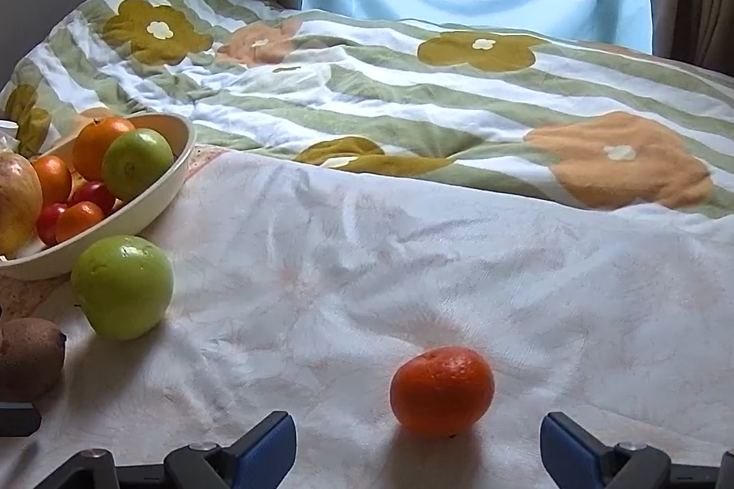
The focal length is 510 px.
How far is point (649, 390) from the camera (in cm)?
20.1
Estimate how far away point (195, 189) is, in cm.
33.7
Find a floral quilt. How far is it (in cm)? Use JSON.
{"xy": [643, 137], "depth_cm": 70.9}
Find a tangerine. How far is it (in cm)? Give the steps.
Location: (441, 390)
Opposite edges: (391, 404), (493, 380)
Apparent span = sqrt((493 - 391)^2 + (404 - 380)^2) = 105 px
Real span ≈ 4.0 cm
Depth = focal length * real span / apparent span = 510 * 4.0 / 105 = 19.4 cm
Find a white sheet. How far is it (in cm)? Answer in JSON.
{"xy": [313, 277], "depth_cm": 26.1}
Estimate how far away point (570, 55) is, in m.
0.939
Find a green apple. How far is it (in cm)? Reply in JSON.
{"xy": [121, 280], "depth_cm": 21.1}
